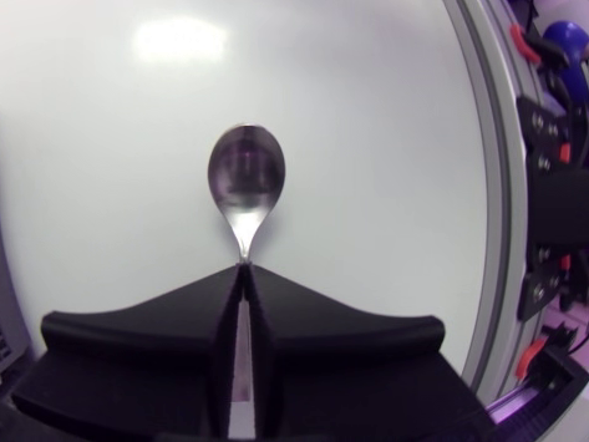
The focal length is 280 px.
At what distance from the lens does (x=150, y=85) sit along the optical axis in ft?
0.37

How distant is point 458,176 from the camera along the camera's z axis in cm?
16.9

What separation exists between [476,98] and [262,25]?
0.17 m

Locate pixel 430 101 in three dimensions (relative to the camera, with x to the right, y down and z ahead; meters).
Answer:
(0.093, -0.075, 0.160)

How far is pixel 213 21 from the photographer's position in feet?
0.39

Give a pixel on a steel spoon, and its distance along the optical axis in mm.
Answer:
(245, 174), 100 mm

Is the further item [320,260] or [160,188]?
[320,260]

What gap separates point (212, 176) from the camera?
0.10m

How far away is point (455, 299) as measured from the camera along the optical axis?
0.574 feet

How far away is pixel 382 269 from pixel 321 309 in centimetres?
10.8

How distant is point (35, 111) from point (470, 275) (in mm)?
298

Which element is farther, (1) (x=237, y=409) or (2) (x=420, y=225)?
(2) (x=420, y=225)

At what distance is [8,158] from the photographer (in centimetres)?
9.1

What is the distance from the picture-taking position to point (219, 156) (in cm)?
9.7

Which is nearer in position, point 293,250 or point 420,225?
point 293,250

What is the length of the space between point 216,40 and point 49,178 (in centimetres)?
11.4

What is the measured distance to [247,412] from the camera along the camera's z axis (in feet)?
0.45

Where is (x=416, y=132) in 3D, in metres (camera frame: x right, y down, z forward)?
(0.077, -0.052, 0.157)
